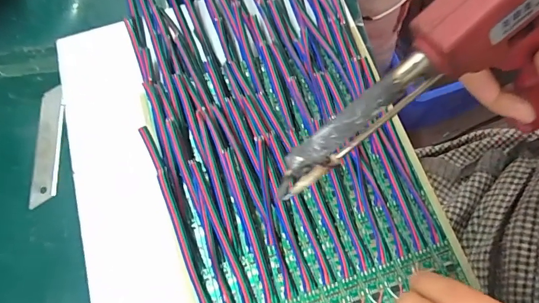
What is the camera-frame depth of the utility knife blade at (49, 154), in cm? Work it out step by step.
Edge pixels: (55, 86), (41, 205)
True span parallel to the image plane ~ 9.4 cm
Apparent span = sqrt((55 - 41)**2 + (205 - 86)**2) = 120 px
Focal length ~ 380 px
Distance from the camera = focal length * true span / apparent span = 380 * 9.4 / 120 = 29.8 cm
